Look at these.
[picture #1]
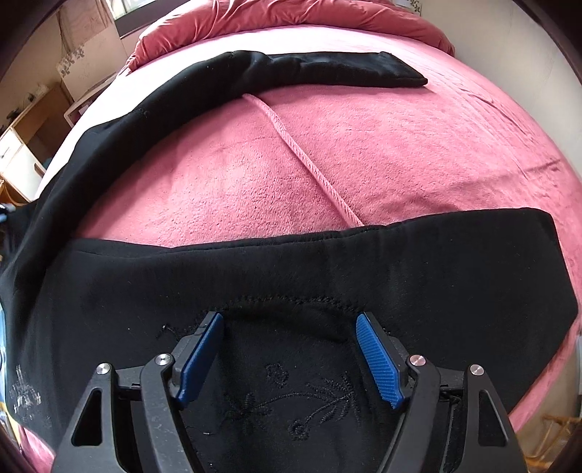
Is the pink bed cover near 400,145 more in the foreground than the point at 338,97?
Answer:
yes
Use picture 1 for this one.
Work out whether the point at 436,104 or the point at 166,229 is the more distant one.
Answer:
the point at 436,104
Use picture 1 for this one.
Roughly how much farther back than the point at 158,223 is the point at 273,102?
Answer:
57mm
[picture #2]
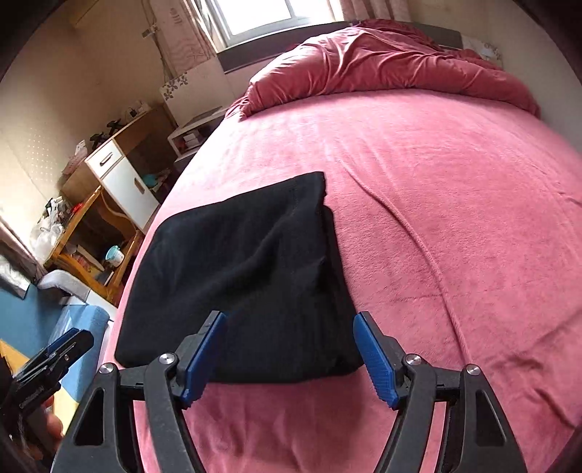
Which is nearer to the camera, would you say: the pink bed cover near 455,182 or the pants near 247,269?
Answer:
the pants
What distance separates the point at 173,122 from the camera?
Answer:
1477mm
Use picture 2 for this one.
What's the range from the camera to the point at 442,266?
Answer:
207mm
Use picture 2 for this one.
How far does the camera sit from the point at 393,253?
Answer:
238mm
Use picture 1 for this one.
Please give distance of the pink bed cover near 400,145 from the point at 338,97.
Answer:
100mm
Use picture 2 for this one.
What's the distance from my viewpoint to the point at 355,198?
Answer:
313mm
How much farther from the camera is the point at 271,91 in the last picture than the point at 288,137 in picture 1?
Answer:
555mm
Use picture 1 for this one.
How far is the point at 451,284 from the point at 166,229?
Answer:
198mm
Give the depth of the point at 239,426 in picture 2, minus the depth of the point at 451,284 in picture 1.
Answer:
62mm
